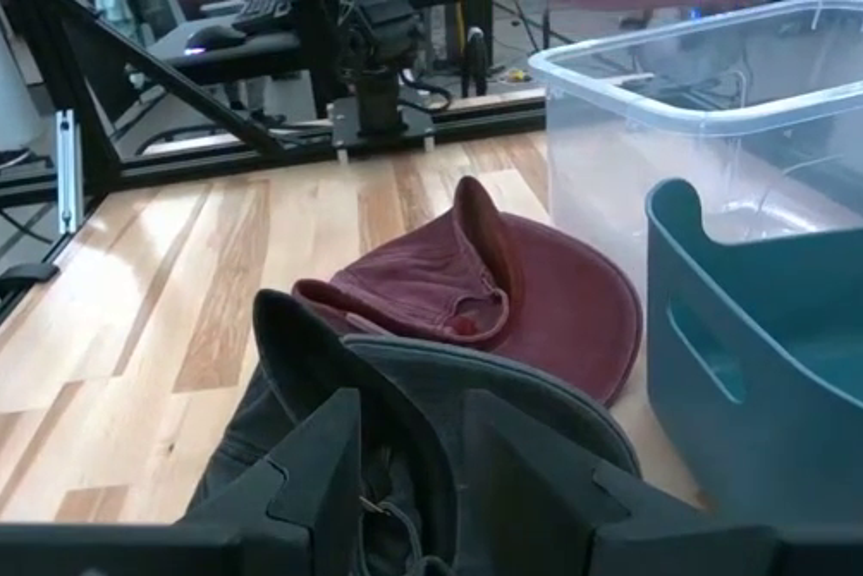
Find the left/right offset of the maroon hat relative to the tips of the gripper.
Options: right: 7.6 cm | left: 7.6 cm
right: 7.6 cm
The teal bin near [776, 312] is to the right of the end effector, true?
Options: Yes | No
Yes
How far forward is the maroon hat, measured from the fingertips along where the gripper points?
Options: 58.9 cm | 27.8 cm | 13.1 cm | 6.2 cm
27.8 cm
